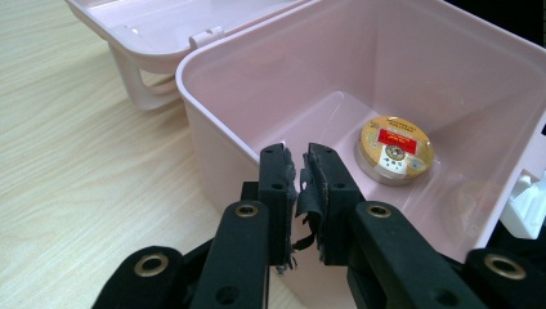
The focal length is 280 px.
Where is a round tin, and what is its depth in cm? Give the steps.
Location: (393, 147)
Opposite edges: (366, 124), (418, 176)
Size in pixels = sqrt((418 - 366)^2 + (176 - 124)^2) = 74 px
Physical size: about 6.7 cm
Distance from the camera = focal length * physical size / size in pixels = 280 * 6.7 / 74 = 25.4 cm
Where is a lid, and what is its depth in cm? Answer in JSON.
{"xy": [152, 25], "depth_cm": 23.5}
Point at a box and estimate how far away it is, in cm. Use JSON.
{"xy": [345, 61], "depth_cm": 29.1}
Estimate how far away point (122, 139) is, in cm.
26.3
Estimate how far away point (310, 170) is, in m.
0.099
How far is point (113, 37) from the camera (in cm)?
17.4
